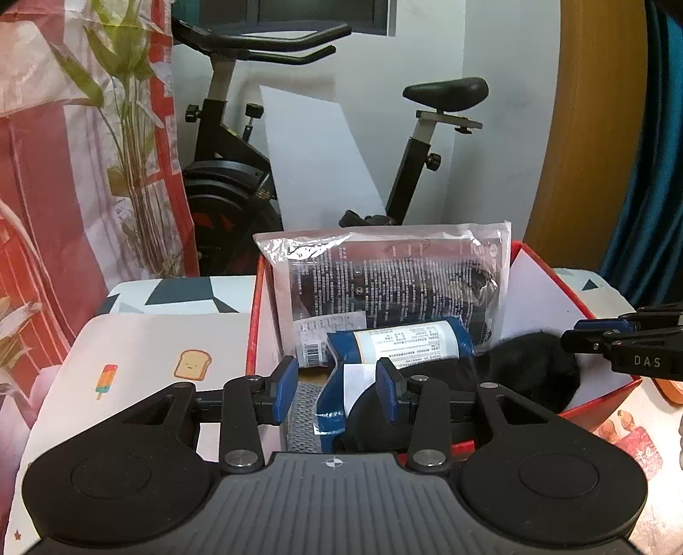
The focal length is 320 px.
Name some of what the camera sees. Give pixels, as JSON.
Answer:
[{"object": "red box", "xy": [605, 399]}]

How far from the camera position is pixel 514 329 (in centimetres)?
33.1

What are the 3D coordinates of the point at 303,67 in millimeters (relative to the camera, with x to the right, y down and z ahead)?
(-122, -710, 906)

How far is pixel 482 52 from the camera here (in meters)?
0.797

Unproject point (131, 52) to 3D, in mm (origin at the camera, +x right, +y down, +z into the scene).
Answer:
(-373, -411, 370)

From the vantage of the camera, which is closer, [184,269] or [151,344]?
[151,344]

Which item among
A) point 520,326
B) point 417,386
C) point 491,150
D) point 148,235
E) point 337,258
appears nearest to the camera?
point 417,386

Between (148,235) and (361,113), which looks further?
(361,113)

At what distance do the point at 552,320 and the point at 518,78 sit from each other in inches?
29.67

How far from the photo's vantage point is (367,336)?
0.260 metres

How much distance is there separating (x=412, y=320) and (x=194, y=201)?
76.1 centimetres

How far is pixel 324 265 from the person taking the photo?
286mm

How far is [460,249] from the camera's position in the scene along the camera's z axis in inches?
12.01

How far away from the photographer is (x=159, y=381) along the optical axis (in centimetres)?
30.0

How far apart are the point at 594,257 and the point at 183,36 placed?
1253 millimetres

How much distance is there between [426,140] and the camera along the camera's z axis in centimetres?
83.1

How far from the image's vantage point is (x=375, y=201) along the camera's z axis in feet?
3.072

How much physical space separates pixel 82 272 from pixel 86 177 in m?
0.142
